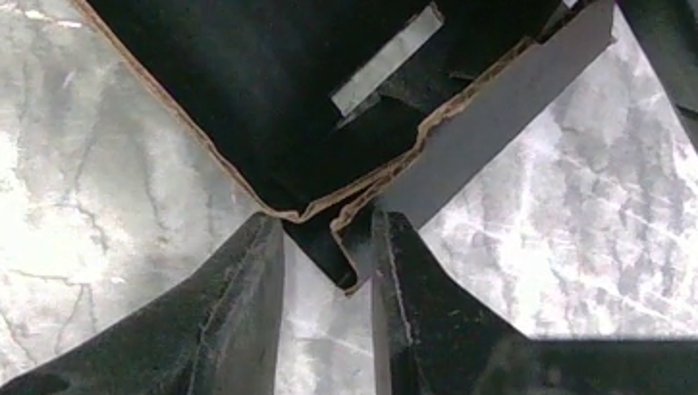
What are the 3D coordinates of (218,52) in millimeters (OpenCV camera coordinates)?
(-25, -27, 157)

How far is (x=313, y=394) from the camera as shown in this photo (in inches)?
7.23

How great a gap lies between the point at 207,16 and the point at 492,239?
8.2 cm

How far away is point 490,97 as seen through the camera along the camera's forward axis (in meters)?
0.160

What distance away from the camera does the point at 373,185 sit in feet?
0.511

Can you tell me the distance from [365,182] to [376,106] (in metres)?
0.019

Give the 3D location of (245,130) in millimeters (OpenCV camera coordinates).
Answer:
(-20, -13, 164)

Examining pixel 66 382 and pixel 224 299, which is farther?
pixel 224 299

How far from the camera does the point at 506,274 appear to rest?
0.640 ft

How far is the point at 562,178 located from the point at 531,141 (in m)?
0.013

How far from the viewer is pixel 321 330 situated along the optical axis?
18.1 centimetres

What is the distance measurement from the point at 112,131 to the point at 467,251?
82 millimetres

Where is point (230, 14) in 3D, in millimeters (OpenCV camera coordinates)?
(-22, -35, 156)

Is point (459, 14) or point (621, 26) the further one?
point (621, 26)

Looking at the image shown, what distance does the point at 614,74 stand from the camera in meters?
0.195

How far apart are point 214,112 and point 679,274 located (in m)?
0.127

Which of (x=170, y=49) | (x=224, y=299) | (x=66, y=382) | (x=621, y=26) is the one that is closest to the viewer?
(x=66, y=382)

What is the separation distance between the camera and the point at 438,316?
0.094 m

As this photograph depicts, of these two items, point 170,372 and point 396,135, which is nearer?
point 170,372

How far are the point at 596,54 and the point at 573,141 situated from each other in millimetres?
24

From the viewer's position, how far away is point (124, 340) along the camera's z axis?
0.293ft

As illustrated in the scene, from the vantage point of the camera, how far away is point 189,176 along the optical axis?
0.539ft

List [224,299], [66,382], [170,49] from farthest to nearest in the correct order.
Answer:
[170,49] > [224,299] > [66,382]
